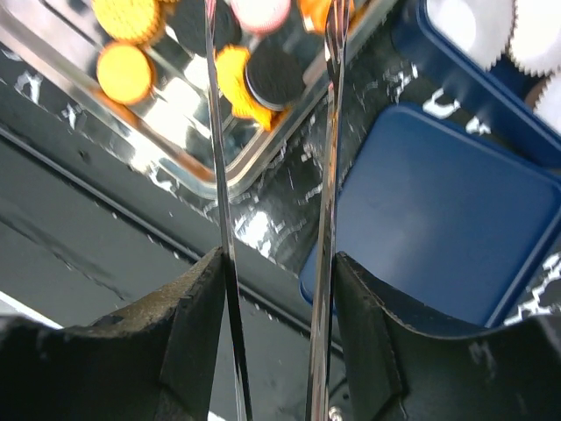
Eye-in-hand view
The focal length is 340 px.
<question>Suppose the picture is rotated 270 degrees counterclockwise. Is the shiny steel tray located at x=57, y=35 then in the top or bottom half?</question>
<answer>top</answer>
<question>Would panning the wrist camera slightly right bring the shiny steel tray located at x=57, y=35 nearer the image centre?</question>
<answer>no</answer>
